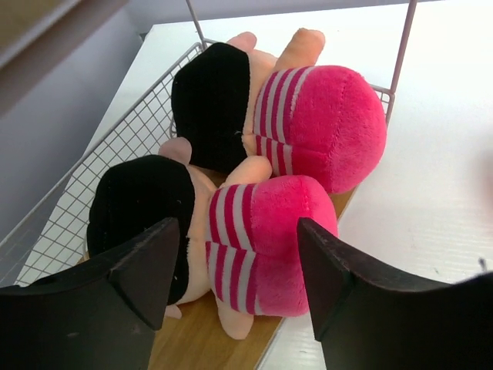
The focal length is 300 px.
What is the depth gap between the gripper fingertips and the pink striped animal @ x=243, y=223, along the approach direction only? Approx. 1.2cm.
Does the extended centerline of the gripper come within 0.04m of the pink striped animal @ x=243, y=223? yes
